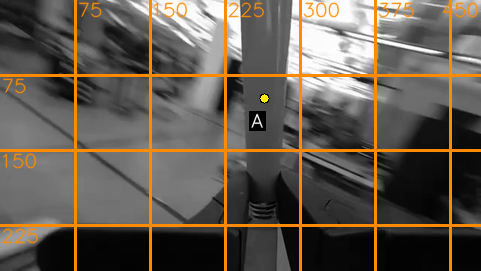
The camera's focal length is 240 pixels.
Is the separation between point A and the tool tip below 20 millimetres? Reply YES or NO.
NO

